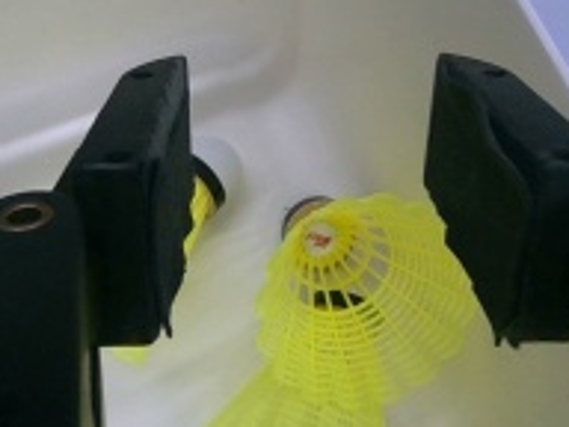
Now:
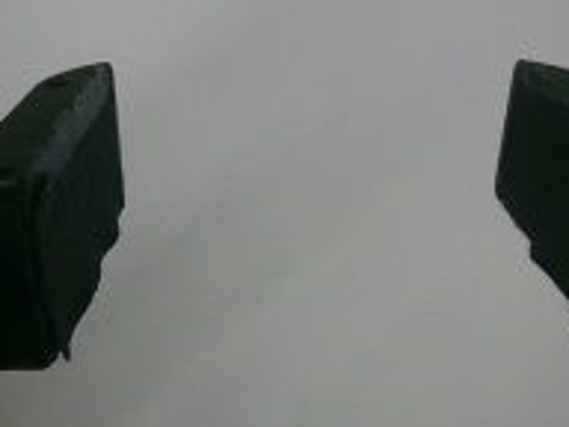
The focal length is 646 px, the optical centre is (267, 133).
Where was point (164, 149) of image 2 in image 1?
out of view
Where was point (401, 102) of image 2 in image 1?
out of view
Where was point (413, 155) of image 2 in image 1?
out of view
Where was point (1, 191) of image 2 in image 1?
on the gripper
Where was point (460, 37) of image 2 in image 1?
out of view
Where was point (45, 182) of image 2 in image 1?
on the gripper
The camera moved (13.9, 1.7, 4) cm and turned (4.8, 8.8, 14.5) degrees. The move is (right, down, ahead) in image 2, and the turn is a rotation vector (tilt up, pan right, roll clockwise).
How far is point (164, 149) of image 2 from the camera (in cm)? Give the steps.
In image 1: out of view, so can't triangulate
Depth by eye ~ 25.2 cm
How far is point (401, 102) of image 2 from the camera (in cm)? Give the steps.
In image 1: out of view, so can't triangulate
Depth by eye ~ 27.9 cm
